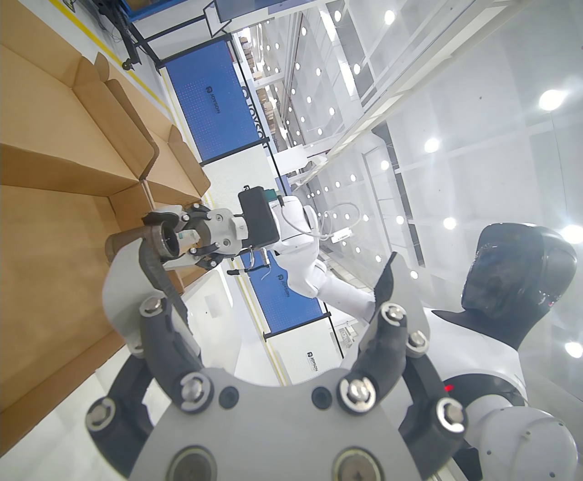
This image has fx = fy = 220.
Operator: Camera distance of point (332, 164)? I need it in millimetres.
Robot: About 6087 millimetres.
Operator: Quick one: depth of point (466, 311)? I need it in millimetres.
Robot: About 485 millimetres.
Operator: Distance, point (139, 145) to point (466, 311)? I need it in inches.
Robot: About 30.0 inches.
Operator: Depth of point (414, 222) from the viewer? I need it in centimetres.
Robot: About 414.2 centimetres.
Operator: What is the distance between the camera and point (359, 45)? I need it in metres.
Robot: About 3.697 metres.
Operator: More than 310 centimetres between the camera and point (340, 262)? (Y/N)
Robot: Y.
